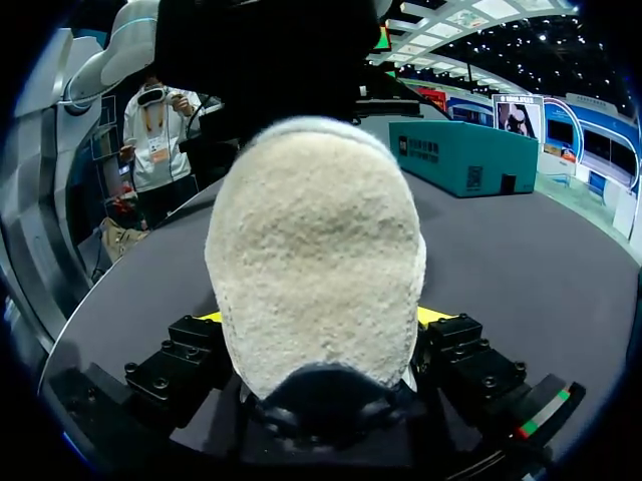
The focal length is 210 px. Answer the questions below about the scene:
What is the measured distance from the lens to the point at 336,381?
0.049 meters

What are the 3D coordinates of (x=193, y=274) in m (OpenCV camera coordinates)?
(-0.150, 0.049, 0.204)

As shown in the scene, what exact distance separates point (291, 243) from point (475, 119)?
19.846 feet

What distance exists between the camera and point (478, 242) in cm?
20.4

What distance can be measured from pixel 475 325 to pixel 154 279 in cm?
30.4

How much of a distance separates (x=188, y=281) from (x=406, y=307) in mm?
222

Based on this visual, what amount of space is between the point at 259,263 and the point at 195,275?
201 mm

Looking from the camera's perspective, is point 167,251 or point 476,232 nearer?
point 476,232

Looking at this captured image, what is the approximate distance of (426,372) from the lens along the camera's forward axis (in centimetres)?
6.7

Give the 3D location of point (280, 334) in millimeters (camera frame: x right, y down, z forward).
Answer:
(-12, 28, 52)

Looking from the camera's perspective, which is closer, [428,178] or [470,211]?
[470,211]

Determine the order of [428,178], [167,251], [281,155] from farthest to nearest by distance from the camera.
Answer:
[428,178]
[167,251]
[281,155]

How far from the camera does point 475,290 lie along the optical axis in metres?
0.142

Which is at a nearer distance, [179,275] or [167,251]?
[179,275]

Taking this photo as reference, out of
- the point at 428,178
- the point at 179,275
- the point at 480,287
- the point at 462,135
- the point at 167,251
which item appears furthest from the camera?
the point at 428,178

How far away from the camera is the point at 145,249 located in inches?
10.82

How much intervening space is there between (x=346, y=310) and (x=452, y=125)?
399mm

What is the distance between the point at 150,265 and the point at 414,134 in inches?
23.47

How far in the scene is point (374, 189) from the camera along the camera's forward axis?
0.051m

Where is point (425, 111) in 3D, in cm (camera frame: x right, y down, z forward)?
(131.8, -156.8, 226.3)

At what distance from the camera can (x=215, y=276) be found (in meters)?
0.057

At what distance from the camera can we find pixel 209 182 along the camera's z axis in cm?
232.4

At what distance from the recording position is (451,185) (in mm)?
352
